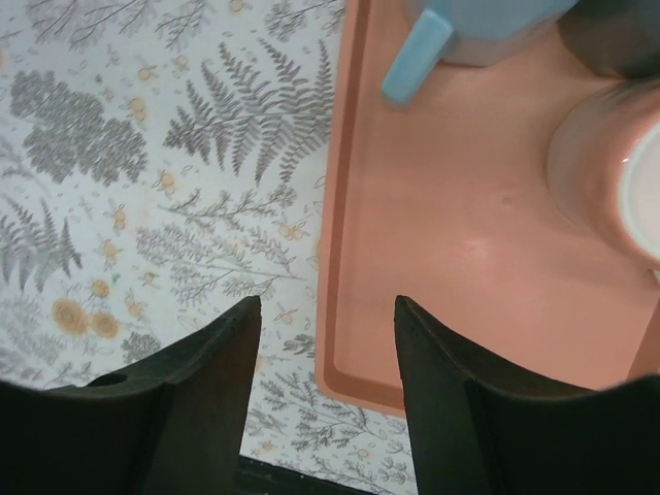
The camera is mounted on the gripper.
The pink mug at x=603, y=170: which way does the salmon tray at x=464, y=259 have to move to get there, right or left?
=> right
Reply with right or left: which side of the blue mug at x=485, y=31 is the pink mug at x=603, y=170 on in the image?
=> right
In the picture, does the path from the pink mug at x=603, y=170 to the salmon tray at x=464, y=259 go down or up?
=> down
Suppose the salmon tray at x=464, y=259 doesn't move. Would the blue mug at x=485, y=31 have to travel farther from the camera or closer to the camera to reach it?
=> farther
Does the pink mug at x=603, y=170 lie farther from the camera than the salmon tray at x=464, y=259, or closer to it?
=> closer
